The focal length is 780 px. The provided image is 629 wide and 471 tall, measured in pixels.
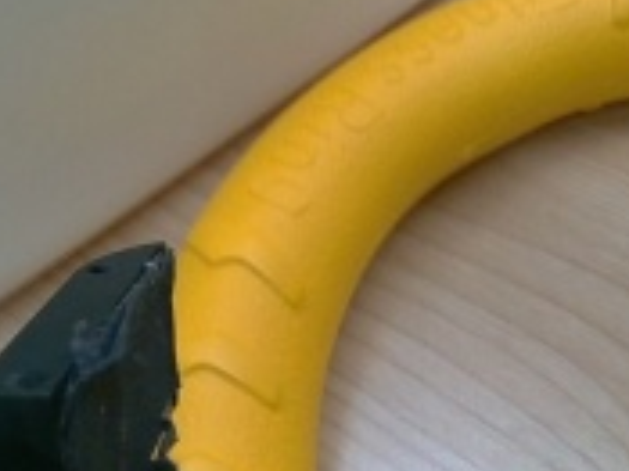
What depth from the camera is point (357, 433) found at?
0.181 m

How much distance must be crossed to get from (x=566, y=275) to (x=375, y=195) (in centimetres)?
5.6

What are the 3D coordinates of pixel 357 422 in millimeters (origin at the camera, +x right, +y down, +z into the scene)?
(10, 44, 182)

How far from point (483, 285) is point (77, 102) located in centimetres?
11.0

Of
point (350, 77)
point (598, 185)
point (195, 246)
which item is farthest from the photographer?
point (598, 185)

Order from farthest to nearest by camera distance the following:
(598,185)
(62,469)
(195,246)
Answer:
(598,185)
(195,246)
(62,469)

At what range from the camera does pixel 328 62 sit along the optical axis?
24.5 centimetres

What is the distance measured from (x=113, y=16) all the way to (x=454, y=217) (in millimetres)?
102

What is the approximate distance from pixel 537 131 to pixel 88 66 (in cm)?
12.9

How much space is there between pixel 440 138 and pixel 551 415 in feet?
0.237

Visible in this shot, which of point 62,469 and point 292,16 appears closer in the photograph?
point 62,469

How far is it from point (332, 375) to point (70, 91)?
0.300ft

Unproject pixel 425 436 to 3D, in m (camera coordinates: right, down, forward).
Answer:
(0.026, 0.046, 0.178)

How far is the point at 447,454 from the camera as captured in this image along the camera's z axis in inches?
6.87

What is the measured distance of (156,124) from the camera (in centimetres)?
20.8

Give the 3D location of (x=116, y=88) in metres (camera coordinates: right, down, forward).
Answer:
(-0.048, -0.036, 0.193)

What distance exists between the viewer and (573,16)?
203 millimetres

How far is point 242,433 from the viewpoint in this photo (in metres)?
0.143

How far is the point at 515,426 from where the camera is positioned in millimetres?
176

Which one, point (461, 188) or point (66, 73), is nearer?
point (66, 73)

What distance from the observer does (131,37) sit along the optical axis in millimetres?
188

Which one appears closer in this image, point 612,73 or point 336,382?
point 336,382

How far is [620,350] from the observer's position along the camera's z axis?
0.185m
